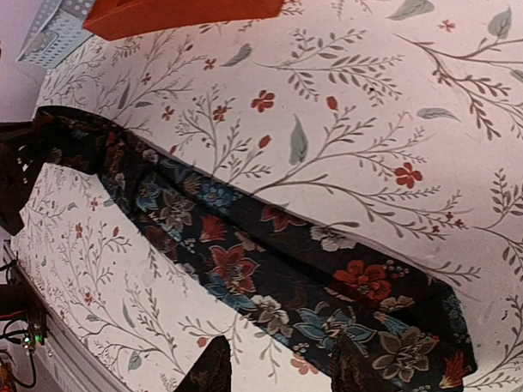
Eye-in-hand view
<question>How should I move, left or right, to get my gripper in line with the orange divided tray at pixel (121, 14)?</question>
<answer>left</answer>
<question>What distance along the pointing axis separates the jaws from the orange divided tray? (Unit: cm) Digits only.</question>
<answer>22.6</answer>
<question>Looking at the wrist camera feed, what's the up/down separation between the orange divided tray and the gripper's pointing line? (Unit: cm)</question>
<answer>up by 15.8</answer>
